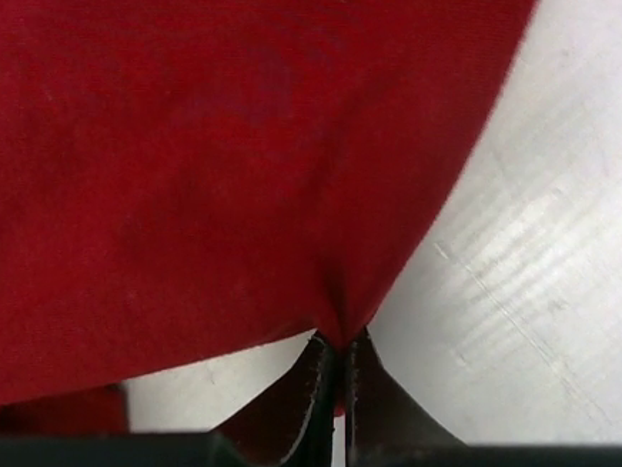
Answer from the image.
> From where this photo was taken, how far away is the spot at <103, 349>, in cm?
I'd say 15.1 centimetres.
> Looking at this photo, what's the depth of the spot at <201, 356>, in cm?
Looks like 15.0 centimetres.
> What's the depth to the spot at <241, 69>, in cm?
The spot at <241, 69> sits about 13.1 centimetres away.
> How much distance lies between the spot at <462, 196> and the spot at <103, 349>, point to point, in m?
Around 0.102 metres.
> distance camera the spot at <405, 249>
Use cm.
13.7 centimetres from the camera.
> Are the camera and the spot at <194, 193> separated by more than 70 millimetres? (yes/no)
yes
